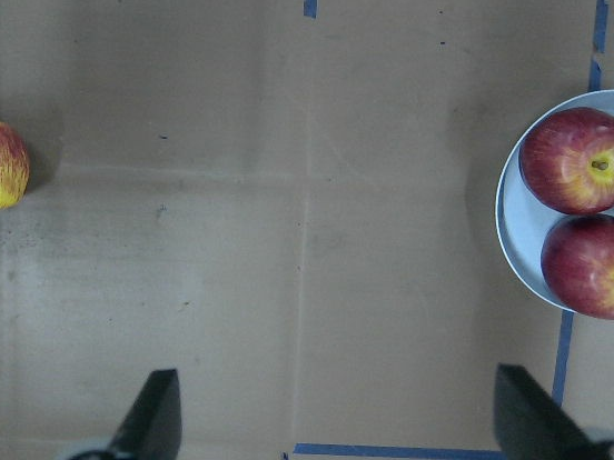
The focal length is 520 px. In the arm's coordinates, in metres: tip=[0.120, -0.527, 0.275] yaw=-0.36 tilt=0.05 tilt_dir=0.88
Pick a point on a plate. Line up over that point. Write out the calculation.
Plate: pixel (524, 220)
Going straight down, the gripper lands at: (307, 246)
Offset right in the image ≈ 0.178 m
Offset up in the image ≈ 0.018 m
Image right, in the arm's axes = (cos(yaw), sin(yaw)) = (cos(-0.36), sin(-0.36)) = (0.936, -0.352)
Image up, in the arm's axes = (-sin(yaw), cos(yaw)) = (0.352, 0.936)
Move = offset right × image right + offset up × image up = 0.178 × (0.936, -0.352) + 0.018 × (0.352, 0.936) = (0.173, -0.046) m
Goal = tip + move = (0.120, -0.527) + (0.173, -0.046) = (0.293, -0.573) m
Length of the move = √(0.173² + (-0.046)²) = 0.179 m
Lined up before the move (within 0.02 m)? 0.179 ≥ 0.02, so no
